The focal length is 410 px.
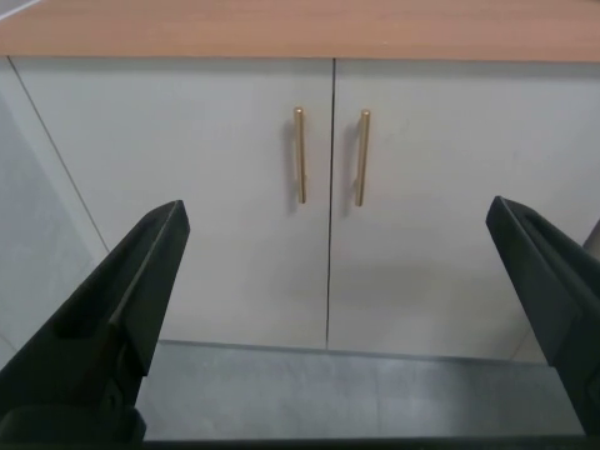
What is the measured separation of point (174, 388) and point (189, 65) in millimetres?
805

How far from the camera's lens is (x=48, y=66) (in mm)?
512

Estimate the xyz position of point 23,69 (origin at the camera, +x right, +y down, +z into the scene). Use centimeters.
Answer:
(-34.9, -19.6, 51.6)

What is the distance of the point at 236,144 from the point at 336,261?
287 millimetres

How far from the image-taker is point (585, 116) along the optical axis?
19.80 inches

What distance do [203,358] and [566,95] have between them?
0.959 meters

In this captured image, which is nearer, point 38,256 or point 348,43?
point 348,43

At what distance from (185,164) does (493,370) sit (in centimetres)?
89.6

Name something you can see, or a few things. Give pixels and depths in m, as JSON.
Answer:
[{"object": "cabinet doors", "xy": [330, 188], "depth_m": 0.618}]

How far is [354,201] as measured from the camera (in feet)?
1.987

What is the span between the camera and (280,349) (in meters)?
1.069

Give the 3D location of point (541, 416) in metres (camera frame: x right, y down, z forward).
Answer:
(0.569, 0.452, 0.921)

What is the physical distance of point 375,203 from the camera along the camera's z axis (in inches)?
24.76

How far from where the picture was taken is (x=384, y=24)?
0.525 metres

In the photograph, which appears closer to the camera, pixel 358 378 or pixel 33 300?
pixel 33 300

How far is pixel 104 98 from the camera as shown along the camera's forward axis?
0.535 metres

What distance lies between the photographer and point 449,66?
470 millimetres
